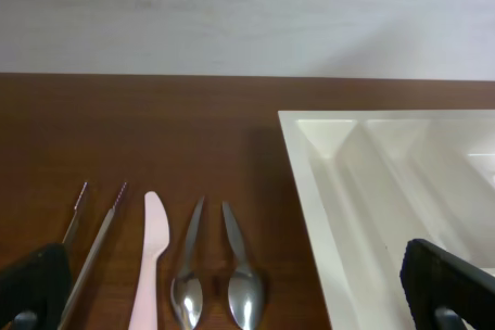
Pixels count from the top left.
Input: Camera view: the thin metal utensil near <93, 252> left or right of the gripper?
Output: left
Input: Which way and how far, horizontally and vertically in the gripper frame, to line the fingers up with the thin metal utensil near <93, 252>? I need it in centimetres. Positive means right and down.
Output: (-12.3, 14.8)
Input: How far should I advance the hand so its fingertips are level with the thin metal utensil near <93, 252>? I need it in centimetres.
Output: 15.3
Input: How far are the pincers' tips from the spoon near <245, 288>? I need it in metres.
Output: 0.179
